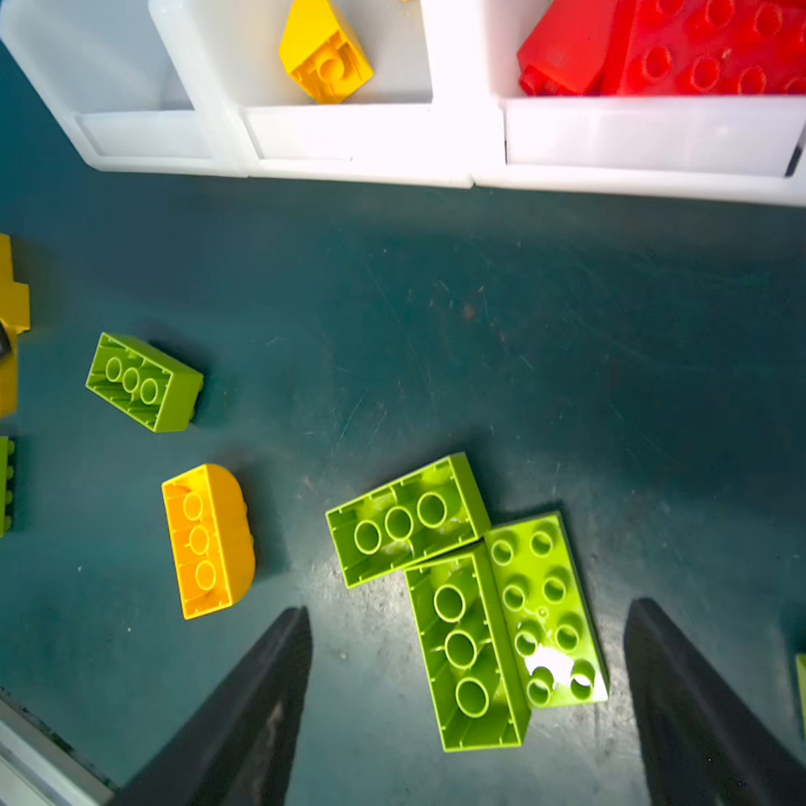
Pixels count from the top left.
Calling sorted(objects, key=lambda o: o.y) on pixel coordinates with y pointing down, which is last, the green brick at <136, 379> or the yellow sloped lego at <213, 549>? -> The yellow sloped lego
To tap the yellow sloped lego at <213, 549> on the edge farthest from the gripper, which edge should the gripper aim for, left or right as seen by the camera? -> Left
